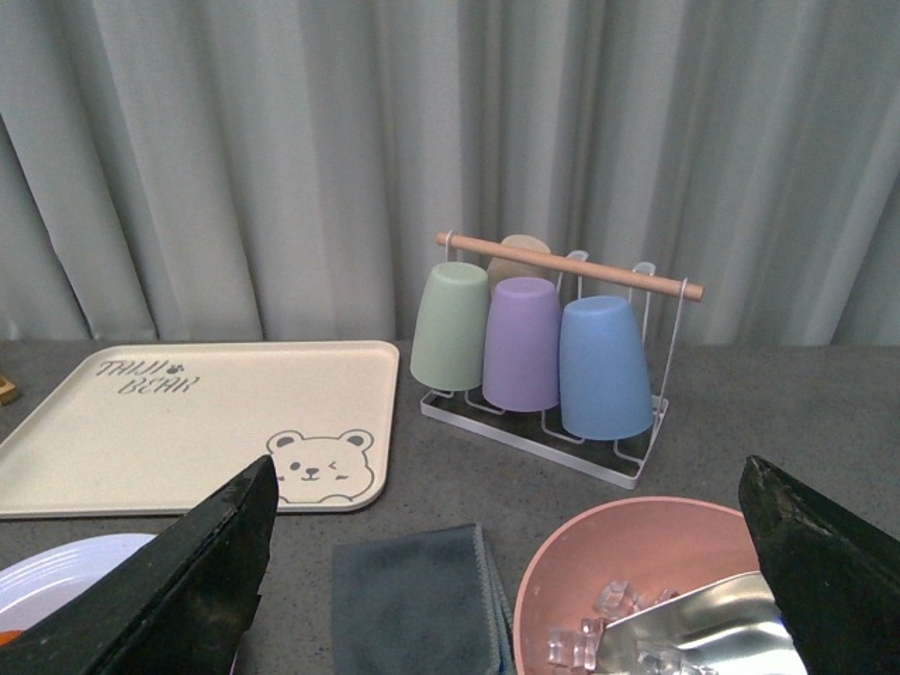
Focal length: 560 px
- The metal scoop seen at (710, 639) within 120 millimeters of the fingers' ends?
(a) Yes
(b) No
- b
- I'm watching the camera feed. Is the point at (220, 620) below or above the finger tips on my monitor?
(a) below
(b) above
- a
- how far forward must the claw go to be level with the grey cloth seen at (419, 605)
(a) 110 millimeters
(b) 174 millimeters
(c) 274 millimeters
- b
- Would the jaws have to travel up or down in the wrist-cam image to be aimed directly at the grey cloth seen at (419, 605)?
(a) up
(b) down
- b
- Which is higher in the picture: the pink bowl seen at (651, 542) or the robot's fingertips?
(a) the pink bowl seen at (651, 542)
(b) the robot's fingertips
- b
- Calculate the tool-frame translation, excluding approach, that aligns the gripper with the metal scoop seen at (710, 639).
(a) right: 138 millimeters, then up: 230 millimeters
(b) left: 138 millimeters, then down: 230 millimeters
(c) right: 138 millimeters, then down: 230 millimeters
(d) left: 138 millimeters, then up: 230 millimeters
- c
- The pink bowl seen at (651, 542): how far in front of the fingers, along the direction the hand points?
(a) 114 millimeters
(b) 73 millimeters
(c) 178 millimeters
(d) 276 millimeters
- c
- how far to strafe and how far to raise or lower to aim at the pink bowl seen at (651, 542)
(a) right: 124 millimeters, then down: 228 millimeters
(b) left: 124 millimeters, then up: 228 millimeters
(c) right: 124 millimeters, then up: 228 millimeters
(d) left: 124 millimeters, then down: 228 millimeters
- a
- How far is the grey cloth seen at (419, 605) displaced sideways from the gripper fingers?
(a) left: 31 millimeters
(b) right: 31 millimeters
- a
